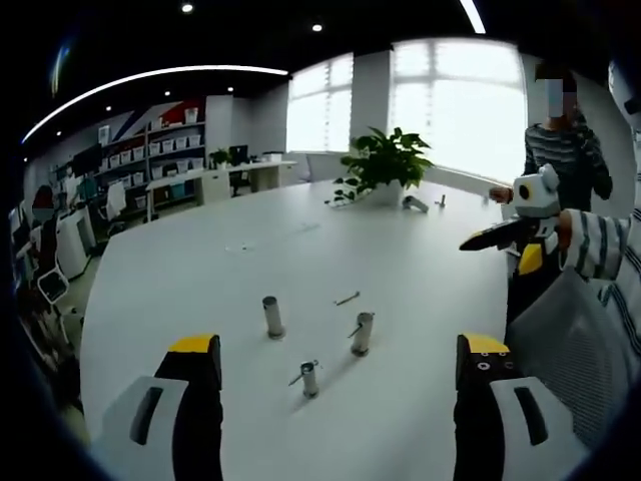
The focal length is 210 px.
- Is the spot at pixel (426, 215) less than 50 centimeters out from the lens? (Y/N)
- N
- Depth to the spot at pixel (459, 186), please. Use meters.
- 2.029 meters
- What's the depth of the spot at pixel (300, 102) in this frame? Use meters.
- 3.482 meters
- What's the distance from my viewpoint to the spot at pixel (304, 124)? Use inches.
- 141.1 inches
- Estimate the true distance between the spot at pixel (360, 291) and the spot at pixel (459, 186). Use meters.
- 2.267 meters
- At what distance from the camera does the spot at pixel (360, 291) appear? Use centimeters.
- 37.9 centimeters
